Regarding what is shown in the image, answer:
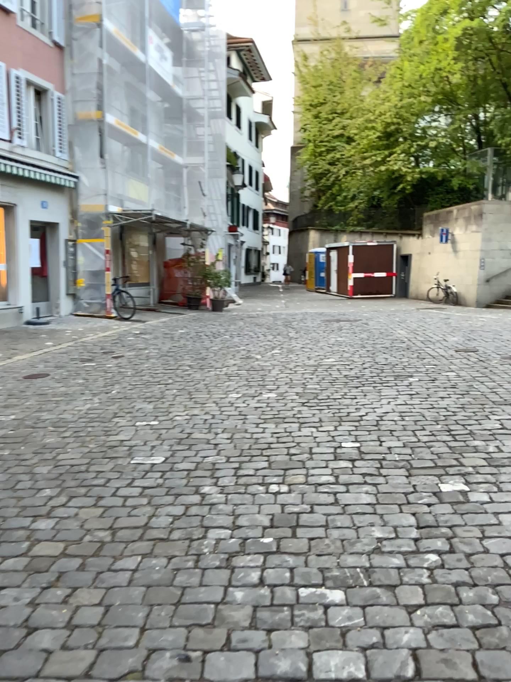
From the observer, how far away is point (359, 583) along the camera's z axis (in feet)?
7.52

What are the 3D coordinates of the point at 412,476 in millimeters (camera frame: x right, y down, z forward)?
(922, 814, 3332)

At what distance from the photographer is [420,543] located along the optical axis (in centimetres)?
258

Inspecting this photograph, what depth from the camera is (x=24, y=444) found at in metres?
4.25

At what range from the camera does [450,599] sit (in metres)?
2.16

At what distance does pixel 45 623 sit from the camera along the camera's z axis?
7.04 feet

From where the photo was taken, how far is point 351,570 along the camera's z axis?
2.39 meters

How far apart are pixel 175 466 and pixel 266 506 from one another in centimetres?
88

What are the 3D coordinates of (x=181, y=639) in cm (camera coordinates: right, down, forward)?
(-27, 107, 200)

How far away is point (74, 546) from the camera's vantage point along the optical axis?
2.71 metres

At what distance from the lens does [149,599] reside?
2.25m

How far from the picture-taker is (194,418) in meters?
4.82

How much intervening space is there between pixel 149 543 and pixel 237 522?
0.45 metres

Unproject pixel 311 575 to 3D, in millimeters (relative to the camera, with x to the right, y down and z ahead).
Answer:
(230, 989, 2361)

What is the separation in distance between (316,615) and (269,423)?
2.52 meters

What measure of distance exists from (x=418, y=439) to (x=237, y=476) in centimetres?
137

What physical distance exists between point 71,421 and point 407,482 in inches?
114
